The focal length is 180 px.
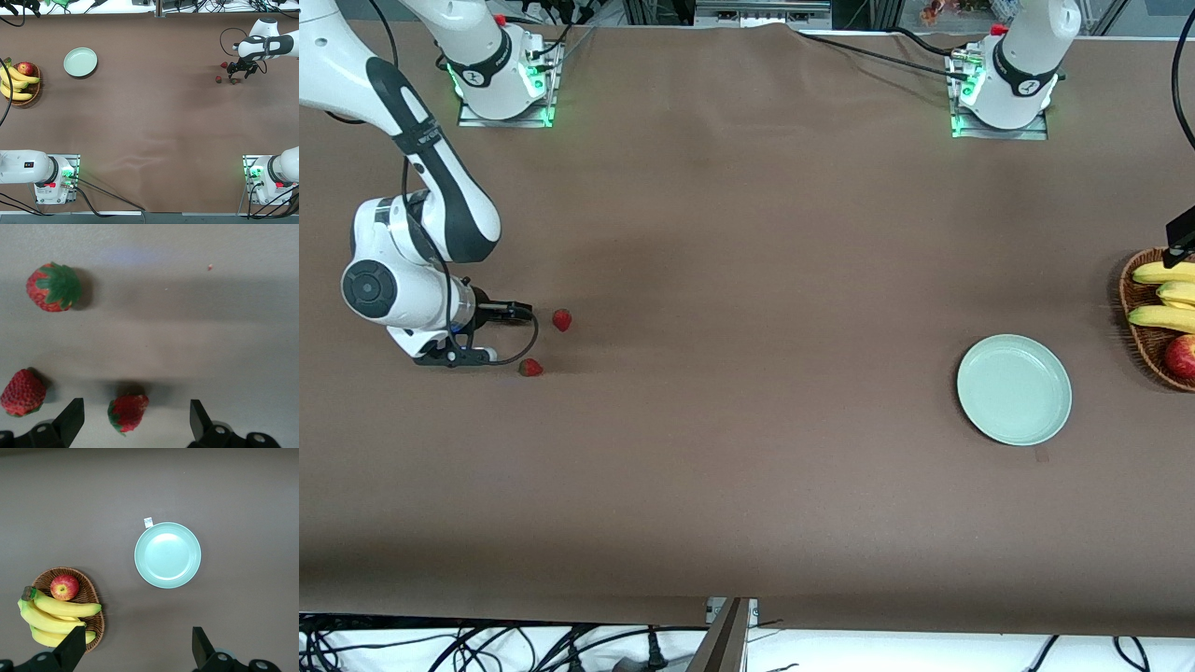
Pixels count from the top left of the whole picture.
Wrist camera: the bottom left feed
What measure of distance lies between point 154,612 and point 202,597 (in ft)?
0.515

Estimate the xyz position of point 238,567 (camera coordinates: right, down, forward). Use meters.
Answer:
(0.273, 0.016, 0.562)

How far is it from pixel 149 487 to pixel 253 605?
0.493m

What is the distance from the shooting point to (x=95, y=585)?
1.848 feet

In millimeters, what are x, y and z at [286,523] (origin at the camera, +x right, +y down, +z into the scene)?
(419, -120, 555)

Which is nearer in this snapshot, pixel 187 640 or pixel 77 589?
pixel 77 589

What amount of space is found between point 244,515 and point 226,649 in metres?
0.428

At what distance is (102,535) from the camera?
555 mm

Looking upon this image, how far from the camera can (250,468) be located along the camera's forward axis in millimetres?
544

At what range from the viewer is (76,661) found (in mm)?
133

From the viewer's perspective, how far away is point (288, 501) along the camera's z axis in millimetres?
550

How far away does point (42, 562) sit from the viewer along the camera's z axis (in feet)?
1.834

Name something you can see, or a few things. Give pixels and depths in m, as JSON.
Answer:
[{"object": "small white tag", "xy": [148, 521], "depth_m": 0.553}]

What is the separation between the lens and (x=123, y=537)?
0.556 metres

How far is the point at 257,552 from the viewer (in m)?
0.560

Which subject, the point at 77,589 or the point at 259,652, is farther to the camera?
the point at 259,652

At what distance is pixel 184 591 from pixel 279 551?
32.0 cm
